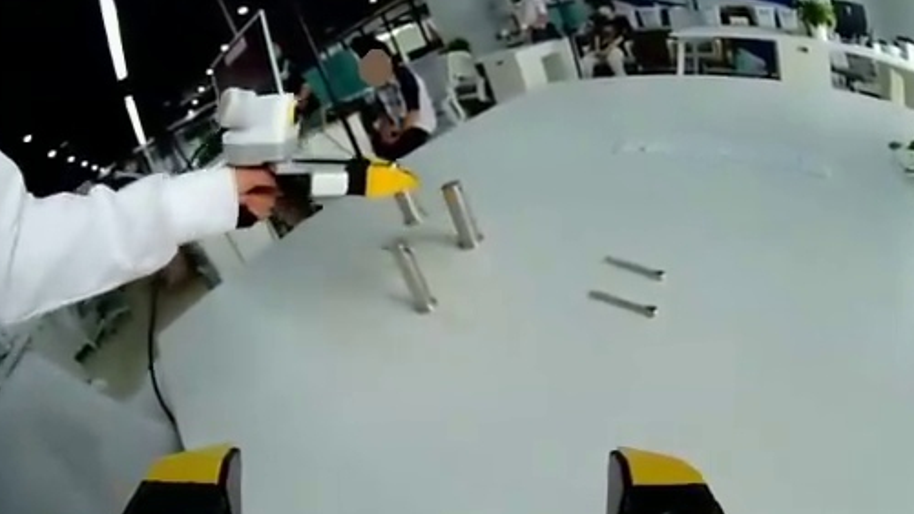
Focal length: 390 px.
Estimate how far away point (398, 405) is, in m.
0.24
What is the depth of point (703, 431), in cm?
14.0
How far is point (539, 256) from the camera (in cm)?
31.7
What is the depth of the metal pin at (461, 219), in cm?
37.9
